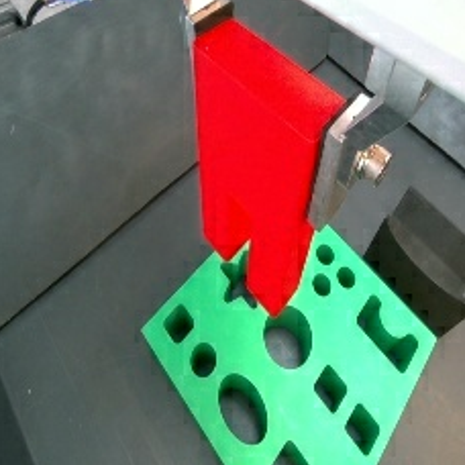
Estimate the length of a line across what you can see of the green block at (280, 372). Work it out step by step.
True size ≈ 23.1 cm
Opposite edges: (210, 441), (377, 280)
Size in the image = √((377 - 210)² + (441 - 280)²) = 232 px
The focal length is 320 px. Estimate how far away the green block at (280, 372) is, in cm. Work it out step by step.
Depth = focal length · true size / size in the image = 320 · 23.1 / 232 = 31.9 cm
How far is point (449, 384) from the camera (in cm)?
38.1
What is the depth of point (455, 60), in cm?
6.4
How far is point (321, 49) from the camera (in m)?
0.652
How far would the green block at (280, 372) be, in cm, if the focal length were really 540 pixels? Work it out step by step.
Depth = focal length · true size / size in the image = 540 · 23.1 / 232 = 53.8 cm
